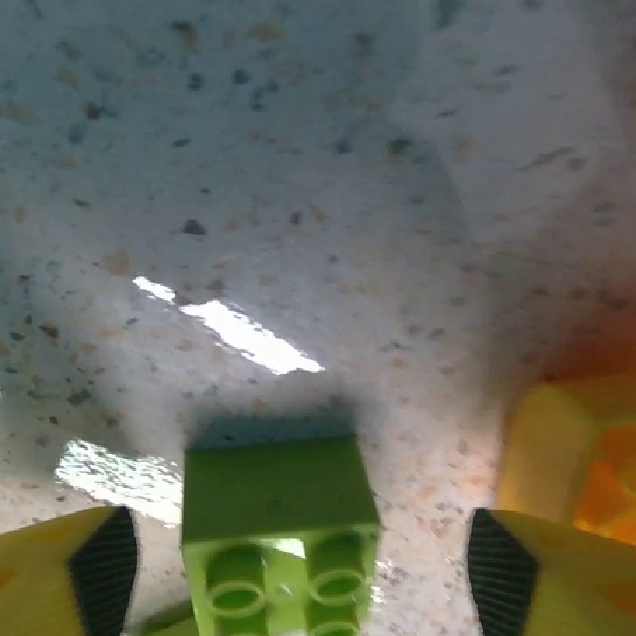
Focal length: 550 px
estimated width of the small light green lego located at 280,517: 3.1 cm
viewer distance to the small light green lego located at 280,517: 8.6 cm
